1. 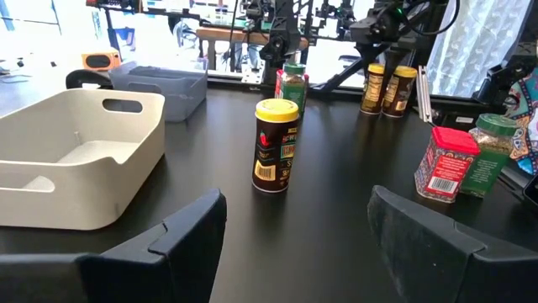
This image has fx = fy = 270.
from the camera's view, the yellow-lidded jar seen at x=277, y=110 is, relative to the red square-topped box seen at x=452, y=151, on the left.
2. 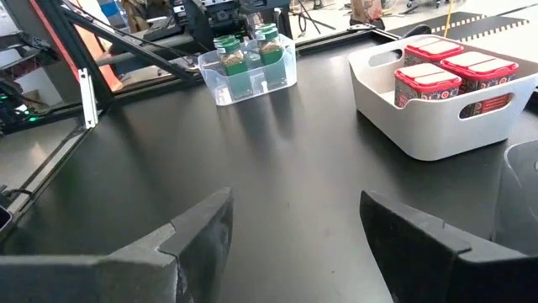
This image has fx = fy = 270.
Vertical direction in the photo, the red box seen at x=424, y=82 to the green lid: up.
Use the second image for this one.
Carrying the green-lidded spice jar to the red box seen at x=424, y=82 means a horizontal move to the right in the frame.
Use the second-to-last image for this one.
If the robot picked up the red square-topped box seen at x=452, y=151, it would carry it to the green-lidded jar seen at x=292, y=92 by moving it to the left in the frame.
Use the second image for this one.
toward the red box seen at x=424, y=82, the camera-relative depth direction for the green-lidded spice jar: closer
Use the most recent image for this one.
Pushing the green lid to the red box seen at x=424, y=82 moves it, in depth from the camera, closer
